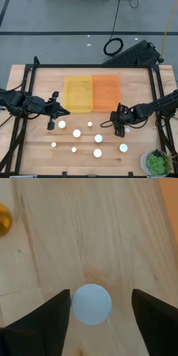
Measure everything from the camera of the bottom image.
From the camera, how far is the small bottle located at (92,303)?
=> 10.8 cm
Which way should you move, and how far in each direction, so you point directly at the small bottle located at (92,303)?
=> 0.6 cm left and 0.5 cm down
